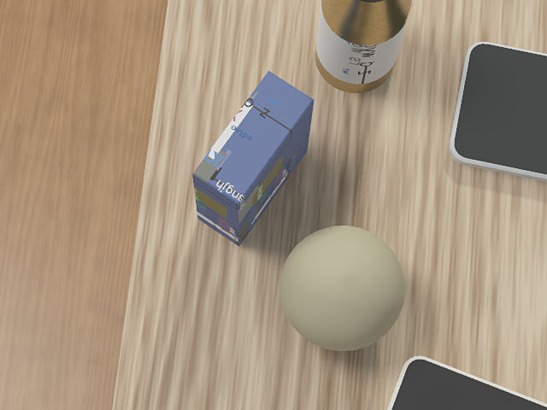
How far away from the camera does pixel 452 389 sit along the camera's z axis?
735 mm

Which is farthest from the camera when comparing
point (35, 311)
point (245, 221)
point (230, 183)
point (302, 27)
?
point (35, 311)

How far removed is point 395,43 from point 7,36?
91.5 cm

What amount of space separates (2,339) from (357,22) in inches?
34.08

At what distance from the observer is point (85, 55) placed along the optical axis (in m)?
1.562

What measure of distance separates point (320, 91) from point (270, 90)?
0.096 m

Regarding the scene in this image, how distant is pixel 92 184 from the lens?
1519mm

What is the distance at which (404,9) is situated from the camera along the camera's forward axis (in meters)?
0.712

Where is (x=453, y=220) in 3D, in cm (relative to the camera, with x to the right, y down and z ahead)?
(10.2, 0.9, 77.0)

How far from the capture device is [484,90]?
784 mm

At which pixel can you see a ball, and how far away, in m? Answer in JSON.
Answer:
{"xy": [342, 288], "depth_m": 0.690}

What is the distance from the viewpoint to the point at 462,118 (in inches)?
30.68

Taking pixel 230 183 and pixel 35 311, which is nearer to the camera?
pixel 230 183

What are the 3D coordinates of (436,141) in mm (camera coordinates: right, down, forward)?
(94, -37, 784)

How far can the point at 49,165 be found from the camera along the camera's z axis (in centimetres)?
152.4

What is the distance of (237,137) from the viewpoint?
69.2 centimetres

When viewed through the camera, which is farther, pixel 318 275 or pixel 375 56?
pixel 375 56

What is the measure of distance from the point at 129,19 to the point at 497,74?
33.62 inches
